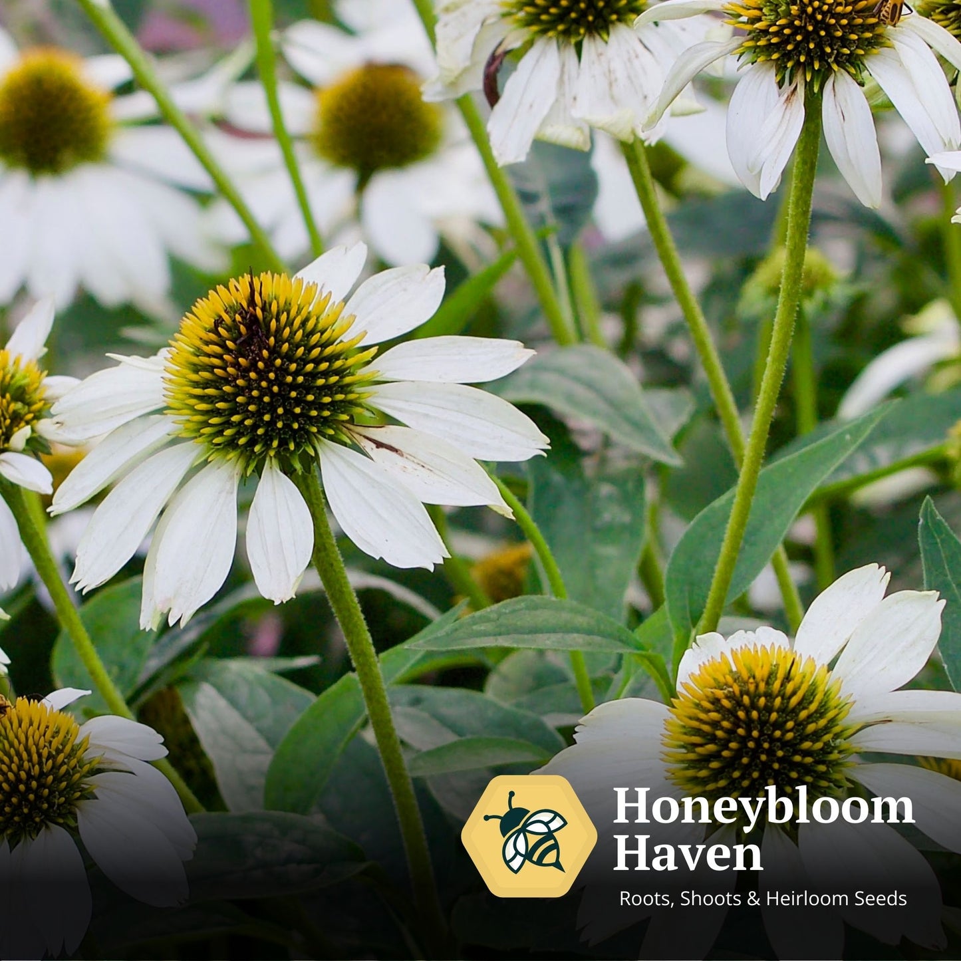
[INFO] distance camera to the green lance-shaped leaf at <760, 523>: 13.9 inches.
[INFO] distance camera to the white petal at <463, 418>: 12.7 inches.
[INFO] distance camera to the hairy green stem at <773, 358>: 12.7 inches.
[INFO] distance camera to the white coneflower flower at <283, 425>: 12.8 inches.
